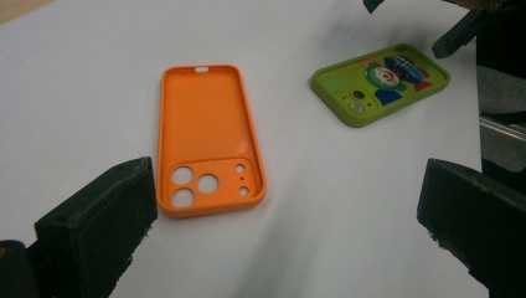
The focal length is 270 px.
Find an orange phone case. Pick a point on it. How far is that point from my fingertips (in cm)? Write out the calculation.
Where the fingertips would meet: pixel (286, 166), depth ≈ 11.4 cm
Orange phone case: pixel (206, 139), depth ≈ 22.5 cm
Ahead = object depth − fingertip depth = 22.5 − 11.4 = 11.1 cm
Right of the fingertips ≈ -5.7 cm
Down from the fingertips ≈ -1.5 cm
Straight-line distance = √(ahead² + right² + down²) = √(11.1² + (-5.7)² + (-1.5)²) = 12.6 cm
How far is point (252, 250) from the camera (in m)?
0.178
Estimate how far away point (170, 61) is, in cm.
28.4
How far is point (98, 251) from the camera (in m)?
0.061
